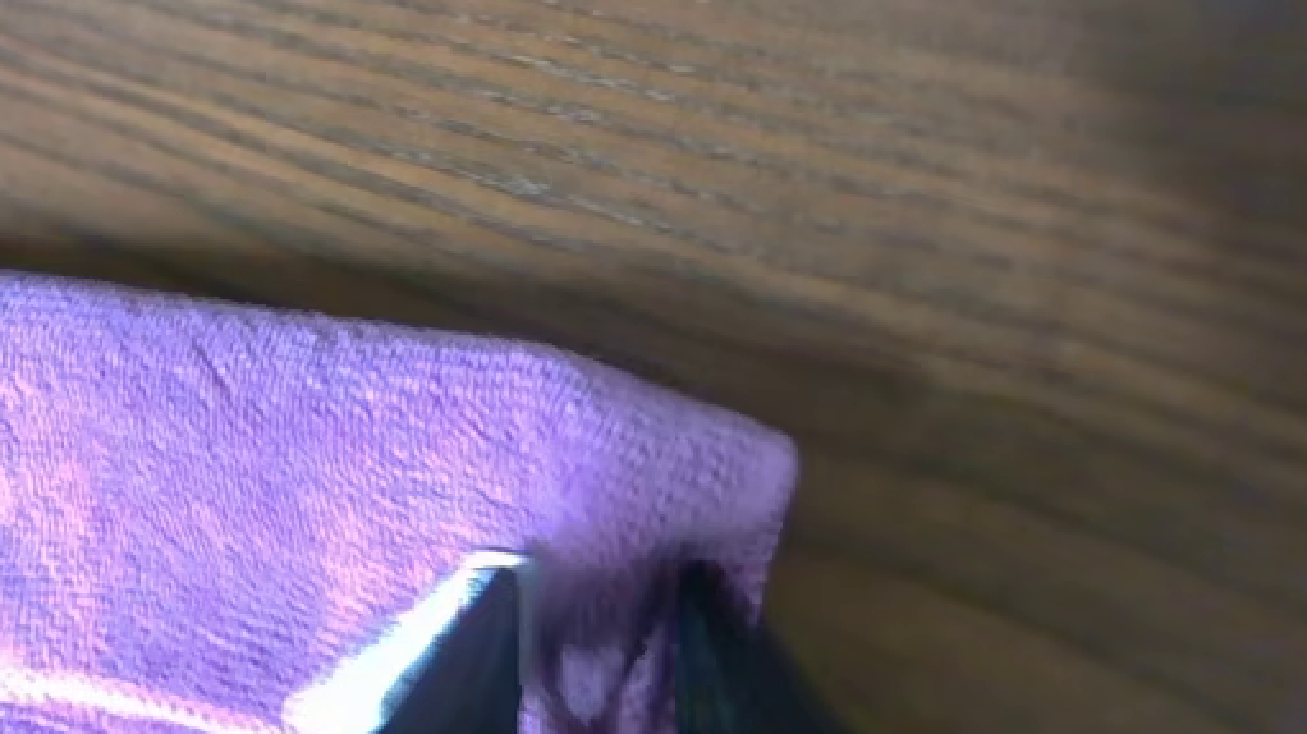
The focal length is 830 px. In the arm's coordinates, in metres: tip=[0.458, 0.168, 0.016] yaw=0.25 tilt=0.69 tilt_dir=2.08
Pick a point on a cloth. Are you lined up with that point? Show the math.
Cloth: pixel (129, 489)
Going straight down, the gripper lands at: (592, 623)
Error right in the picture ≈ -0.069 m
Error up in the picture ≈ 0.016 m
Picture right, in the arm's axes = (cos(yaw), sin(yaw)) = (cos(0.25), sin(0.25)) = (0.969, 0.247)
Picture up, in the arm's axes = (-sin(yaw), cos(yaw)) = (-0.247, 0.969)
Move = error right × picture right + error up × picture up = -0.069 × (0.969, 0.247) + 0.016 × (-0.247, 0.969) = (-0.071, -0.002) m
Goal = tip + move = (0.458, 0.168) + (-0.071, -0.002) = (0.387, 0.166) m
Distance to move = √((-0.071)² + (-0.002)²) = 0.071 m
Lined up (within 0.02 m)? 0.071 ≥ 0.02, so no
